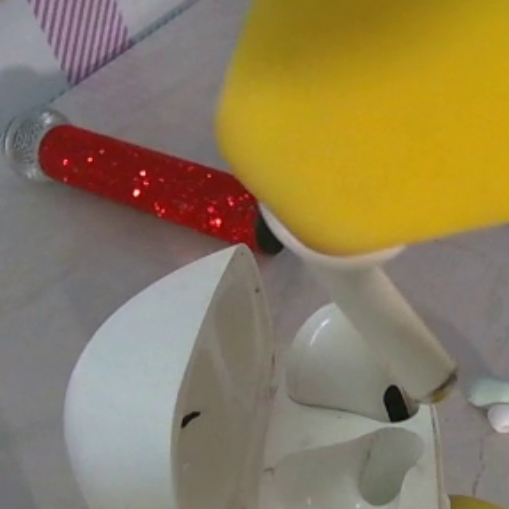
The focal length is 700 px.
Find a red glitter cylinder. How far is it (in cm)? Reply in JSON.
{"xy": [190, 195], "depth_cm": 40.0}
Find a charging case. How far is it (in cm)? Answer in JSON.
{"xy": [194, 463], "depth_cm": 6.2}
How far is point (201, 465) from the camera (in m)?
0.063
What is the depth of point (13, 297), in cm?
40.8
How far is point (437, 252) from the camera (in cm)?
37.9
